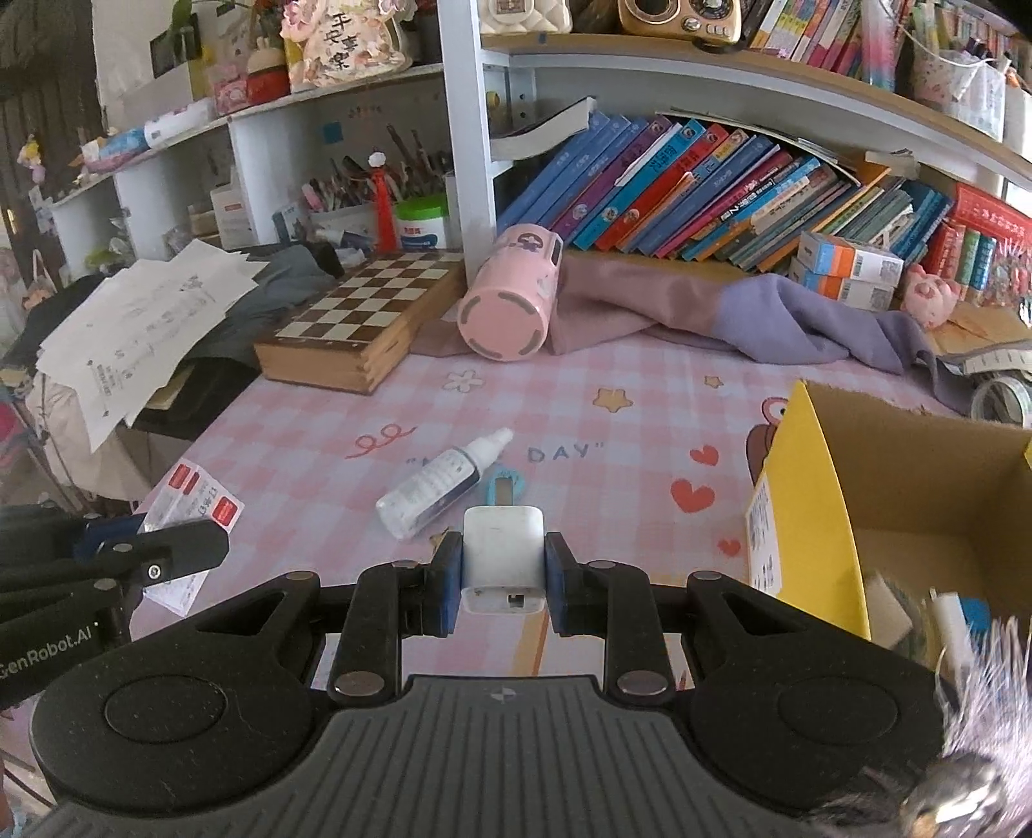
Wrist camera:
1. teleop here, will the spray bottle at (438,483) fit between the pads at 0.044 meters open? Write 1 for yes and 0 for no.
1
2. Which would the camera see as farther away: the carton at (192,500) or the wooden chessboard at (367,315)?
wooden chessboard
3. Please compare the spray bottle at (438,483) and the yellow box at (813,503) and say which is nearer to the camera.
yellow box
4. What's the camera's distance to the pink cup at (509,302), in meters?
0.432
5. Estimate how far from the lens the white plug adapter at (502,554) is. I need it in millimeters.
131
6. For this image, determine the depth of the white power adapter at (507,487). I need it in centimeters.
34.4
